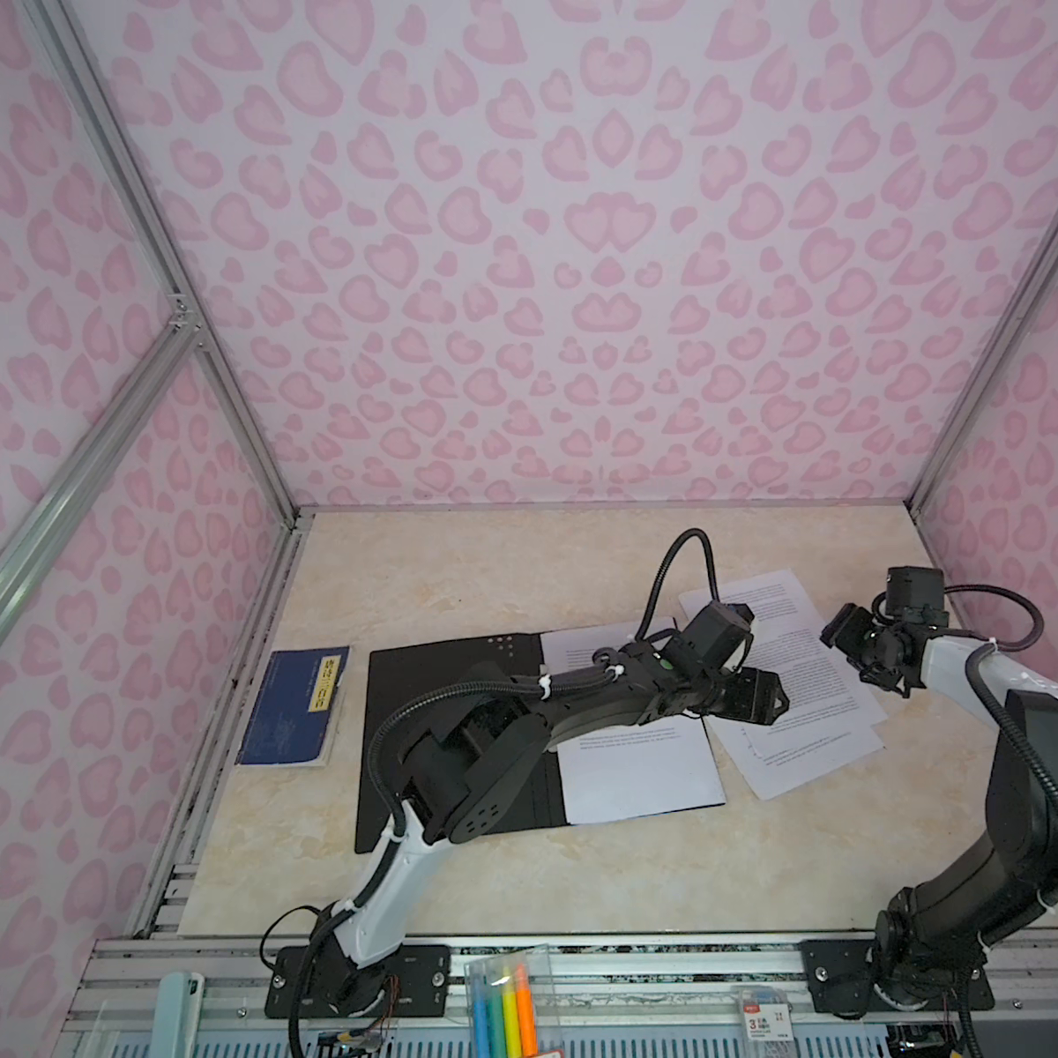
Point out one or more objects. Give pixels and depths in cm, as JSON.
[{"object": "blue paperback book", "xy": [294, 711], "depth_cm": 95.6}]
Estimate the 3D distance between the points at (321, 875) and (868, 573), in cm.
95.9
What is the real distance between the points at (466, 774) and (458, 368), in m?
0.71
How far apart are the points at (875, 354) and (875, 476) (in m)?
0.27
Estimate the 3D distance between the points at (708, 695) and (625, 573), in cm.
39.7
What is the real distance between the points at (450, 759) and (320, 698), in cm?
50.3
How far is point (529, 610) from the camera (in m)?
1.09
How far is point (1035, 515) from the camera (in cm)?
97.3
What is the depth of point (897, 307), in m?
0.98
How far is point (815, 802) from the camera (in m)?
0.88
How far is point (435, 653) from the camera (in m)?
1.04
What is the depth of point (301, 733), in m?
0.93
